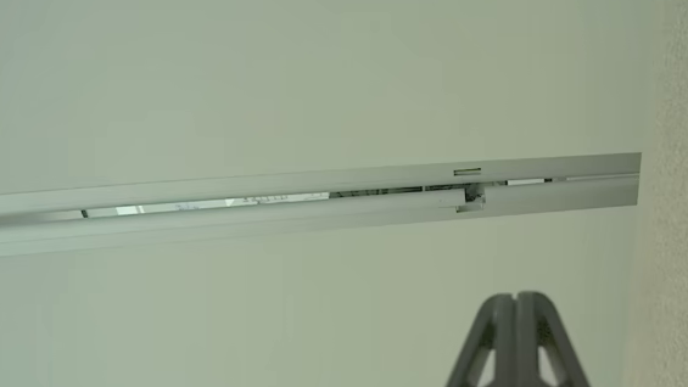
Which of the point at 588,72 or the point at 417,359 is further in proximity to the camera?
the point at 417,359

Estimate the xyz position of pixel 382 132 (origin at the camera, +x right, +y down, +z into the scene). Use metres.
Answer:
(0.049, -0.074, 0.765)

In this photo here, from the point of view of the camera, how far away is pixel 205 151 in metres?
0.809

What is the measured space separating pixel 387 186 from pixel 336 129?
9.4 centimetres

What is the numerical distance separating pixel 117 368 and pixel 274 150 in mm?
411

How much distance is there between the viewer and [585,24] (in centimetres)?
67.1

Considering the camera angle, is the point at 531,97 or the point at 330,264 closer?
the point at 531,97

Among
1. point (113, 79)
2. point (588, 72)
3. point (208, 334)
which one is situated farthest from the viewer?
point (208, 334)

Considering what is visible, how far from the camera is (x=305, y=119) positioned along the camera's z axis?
2.539 feet

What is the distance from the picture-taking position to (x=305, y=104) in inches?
30.16

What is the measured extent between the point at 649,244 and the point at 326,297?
0.550 meters

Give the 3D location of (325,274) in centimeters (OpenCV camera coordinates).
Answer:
(-2.3, 11.1, 84.5)

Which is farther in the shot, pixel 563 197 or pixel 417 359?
pixel 417 359

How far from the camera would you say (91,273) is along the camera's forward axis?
34.66 inches

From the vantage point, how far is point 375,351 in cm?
88.2

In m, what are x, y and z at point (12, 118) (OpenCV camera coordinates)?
(-0.376, -0.083, 0.822)

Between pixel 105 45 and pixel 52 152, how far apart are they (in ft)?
0.512

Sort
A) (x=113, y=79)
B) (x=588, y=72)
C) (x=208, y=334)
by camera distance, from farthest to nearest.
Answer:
1. (x=208, y=334)
2. (x=113, y=79)
3. (x=588, y=72)

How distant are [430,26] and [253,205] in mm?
316

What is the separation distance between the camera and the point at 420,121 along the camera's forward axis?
0.752 metres

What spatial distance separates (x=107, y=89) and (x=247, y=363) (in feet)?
1.329

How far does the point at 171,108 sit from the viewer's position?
2.606 ft

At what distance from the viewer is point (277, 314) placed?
2.883 ft
